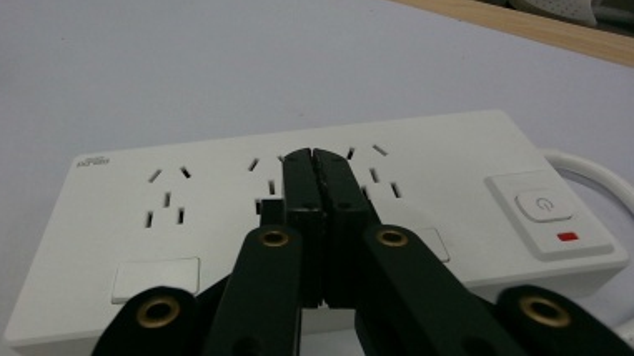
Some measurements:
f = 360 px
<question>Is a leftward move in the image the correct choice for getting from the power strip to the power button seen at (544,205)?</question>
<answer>no</answer>
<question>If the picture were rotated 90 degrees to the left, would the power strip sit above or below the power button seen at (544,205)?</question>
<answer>below</answer>
